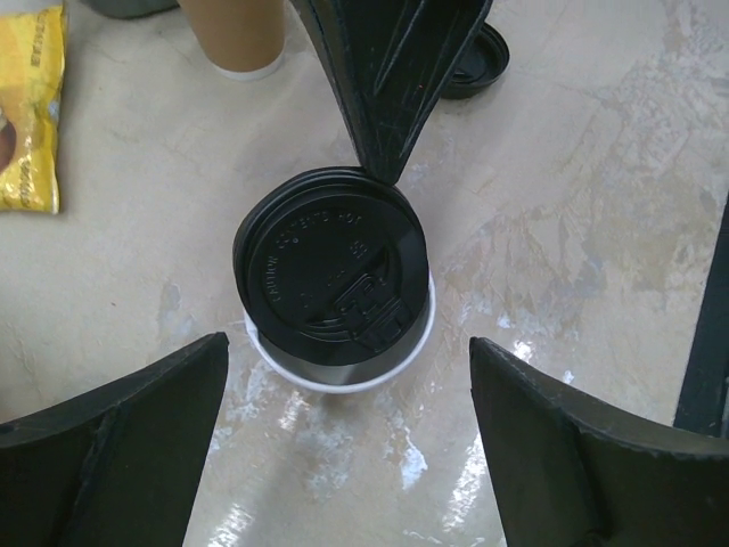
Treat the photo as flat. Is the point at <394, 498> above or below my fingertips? Below.
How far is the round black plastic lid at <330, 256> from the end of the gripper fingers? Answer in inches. 2.2 in.
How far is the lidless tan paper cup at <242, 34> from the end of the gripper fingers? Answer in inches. 10.9 in.
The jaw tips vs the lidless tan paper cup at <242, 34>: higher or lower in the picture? Lower.
